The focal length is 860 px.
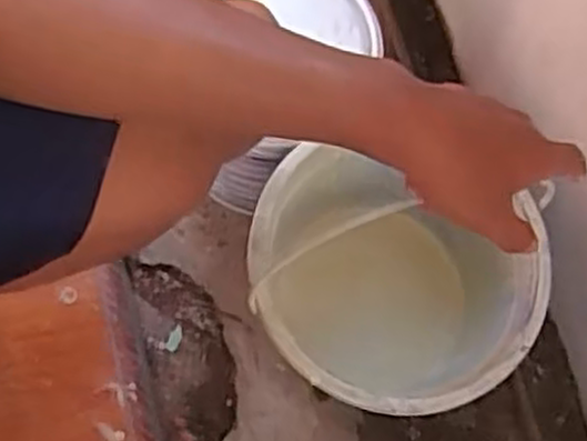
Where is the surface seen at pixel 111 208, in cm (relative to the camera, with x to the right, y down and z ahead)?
(-9.9, -0.7, 46.4)

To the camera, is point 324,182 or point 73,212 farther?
point 324,182

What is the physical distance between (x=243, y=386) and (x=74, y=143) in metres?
0.421

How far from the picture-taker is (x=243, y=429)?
79.3 cm

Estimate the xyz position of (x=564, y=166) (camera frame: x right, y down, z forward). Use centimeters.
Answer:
(16.6, -3.3, 53.7)

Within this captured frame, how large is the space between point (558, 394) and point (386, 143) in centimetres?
43.9

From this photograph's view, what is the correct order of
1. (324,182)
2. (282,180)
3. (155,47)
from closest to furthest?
1. (155,47)
2. (282,180)
3. (324,182)

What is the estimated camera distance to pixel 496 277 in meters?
0.804

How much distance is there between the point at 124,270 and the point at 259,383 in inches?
6.68

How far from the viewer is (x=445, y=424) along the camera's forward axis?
791 millimetres

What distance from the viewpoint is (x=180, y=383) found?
81.2 centimetres

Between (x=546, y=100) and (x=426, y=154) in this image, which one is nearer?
(x=426, y=154)

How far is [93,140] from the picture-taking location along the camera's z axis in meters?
0.441

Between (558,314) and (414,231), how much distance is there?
0.150 m

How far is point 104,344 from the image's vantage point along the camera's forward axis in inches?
30.30

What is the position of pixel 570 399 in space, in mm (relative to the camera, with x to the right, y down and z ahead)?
(252, 163, 796)

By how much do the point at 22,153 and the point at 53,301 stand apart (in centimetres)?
36.3

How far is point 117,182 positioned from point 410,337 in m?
0.450

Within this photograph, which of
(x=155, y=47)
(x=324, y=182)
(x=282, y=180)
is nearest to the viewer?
(x=155, y=47)

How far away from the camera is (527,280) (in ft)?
2.202

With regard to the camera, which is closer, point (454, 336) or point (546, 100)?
point (546, 100)

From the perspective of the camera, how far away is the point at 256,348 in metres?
0.818

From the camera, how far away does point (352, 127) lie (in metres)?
0.451
